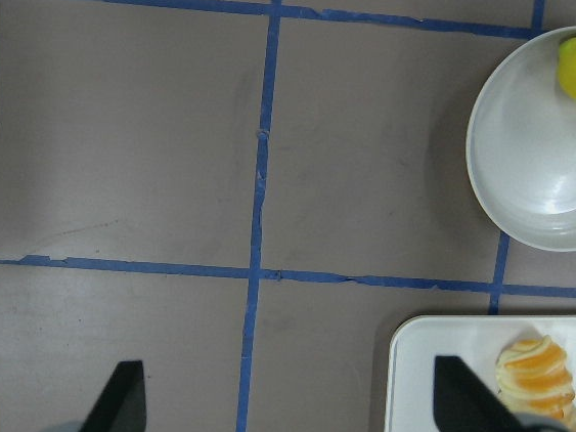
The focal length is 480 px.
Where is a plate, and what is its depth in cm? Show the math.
Pixel: (522, 122)
Opposite edges: (521, 46), (521, 241)
Apparent span = 241 - 46 = 195 px
Actual span ~ 17.2 cm
Distance = focal length * actual span / apparent span = 480 * 17.2 / 195 = 42.3 cm
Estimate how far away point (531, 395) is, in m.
0.439
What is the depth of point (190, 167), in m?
0.434
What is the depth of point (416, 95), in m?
0.434
